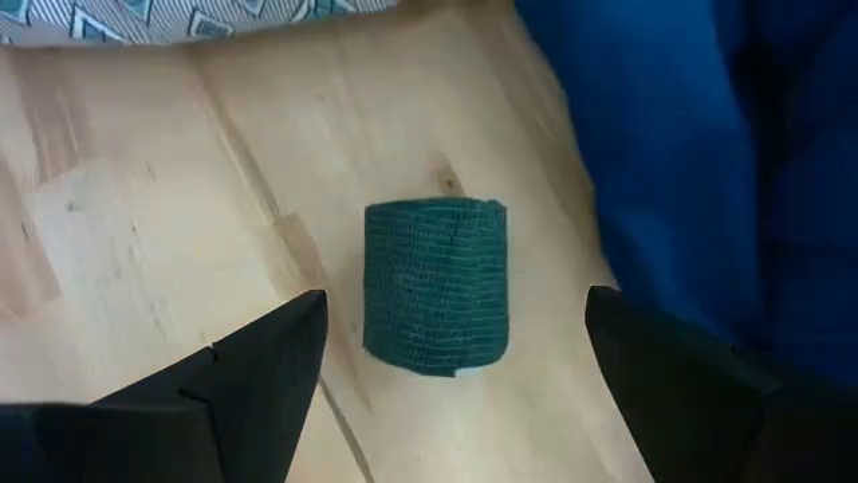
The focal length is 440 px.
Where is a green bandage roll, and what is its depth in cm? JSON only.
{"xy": [436, 307], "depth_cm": 12.5}
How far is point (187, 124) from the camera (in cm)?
18.1
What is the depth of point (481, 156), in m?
0.170
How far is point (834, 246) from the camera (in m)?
0.117
